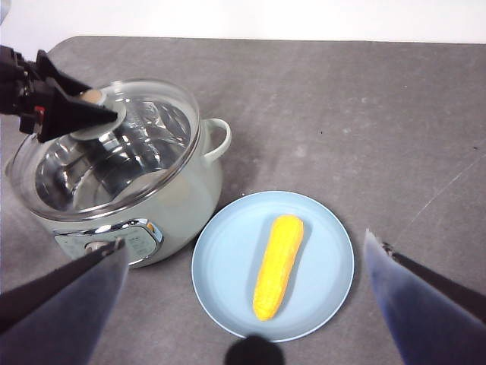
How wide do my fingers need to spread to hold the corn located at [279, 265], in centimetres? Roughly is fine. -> 4 cm
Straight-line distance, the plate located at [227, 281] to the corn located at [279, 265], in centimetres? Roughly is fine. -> 8 cm
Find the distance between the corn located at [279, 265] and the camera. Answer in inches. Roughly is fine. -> 16 in
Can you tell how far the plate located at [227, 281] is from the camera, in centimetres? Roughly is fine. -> 43 cm
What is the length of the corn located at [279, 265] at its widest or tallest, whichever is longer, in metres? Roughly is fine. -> 0.13 m
